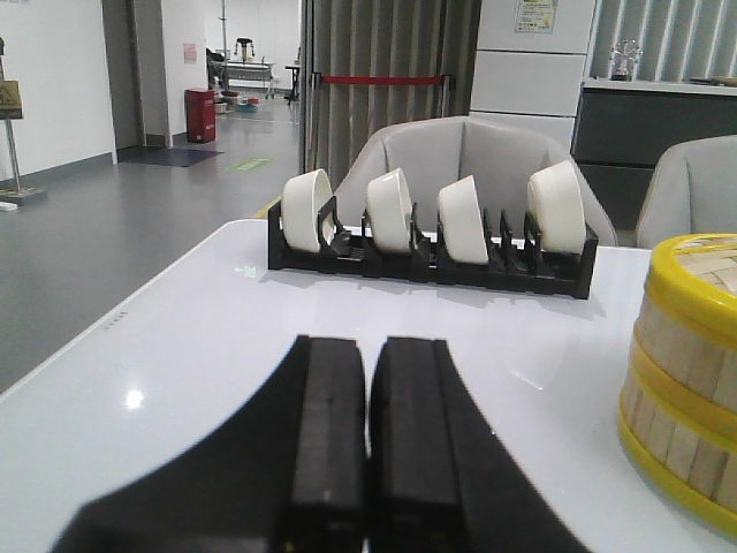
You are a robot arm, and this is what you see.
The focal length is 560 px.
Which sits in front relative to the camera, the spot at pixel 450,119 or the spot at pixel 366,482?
the spot at pixel 366,482

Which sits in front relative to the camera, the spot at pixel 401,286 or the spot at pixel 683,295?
the spot at pixel 683,295

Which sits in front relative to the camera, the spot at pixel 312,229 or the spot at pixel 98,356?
the spot at pixel 98,356

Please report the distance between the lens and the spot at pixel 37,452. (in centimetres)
about 38.8 cm

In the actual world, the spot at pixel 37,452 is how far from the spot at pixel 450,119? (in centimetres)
about 88.0 cm

